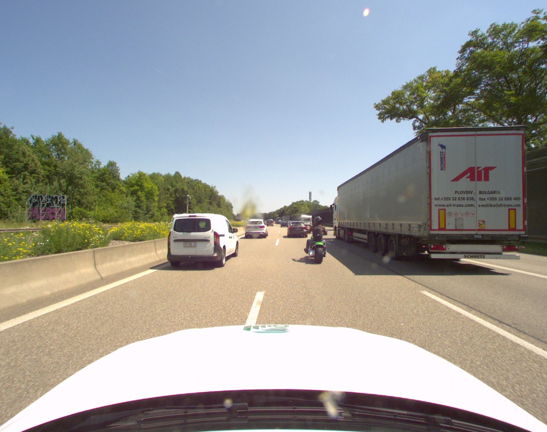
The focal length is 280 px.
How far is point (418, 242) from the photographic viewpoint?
9.85m

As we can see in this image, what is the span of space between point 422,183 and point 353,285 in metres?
3.92

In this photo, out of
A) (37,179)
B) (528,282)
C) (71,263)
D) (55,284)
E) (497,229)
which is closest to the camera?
(55,284)

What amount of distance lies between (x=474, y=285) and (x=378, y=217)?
19.2 ft

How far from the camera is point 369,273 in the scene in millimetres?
8133

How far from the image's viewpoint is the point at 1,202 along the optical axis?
1419 inches

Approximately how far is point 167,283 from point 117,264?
2.36 meters

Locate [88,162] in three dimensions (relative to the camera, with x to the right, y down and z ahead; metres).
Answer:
(-36.70, -10.41, 54.51)

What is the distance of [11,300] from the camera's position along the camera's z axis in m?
4.82

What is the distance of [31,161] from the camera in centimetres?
4273

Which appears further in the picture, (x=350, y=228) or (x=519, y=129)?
(x=350, y=228)

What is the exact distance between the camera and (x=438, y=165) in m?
7.69

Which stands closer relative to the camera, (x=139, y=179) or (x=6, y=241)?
(x=6, y=241)

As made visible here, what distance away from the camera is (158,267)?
30.7 ft

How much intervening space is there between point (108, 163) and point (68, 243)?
6864 cm

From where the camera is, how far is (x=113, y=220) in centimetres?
4973

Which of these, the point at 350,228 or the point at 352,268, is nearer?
the point at 352,268

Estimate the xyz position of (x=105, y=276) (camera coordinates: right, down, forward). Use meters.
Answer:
(-4.49, 1.59, 7.36)

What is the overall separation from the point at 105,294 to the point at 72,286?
3.63 feet

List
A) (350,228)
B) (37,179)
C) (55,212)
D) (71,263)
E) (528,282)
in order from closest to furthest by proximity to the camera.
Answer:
(71,263), (528,282), (350,228), (55,212), (37,179)

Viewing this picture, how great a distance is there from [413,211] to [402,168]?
5.51ft

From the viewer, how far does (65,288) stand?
5.98m

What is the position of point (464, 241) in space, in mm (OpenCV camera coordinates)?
(5983, 784, 9103)
